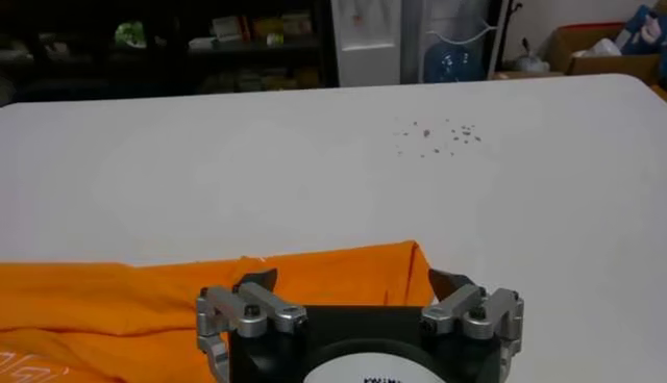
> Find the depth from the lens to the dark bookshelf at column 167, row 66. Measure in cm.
132.5
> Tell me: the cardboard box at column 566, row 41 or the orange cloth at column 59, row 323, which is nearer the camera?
orange cloth
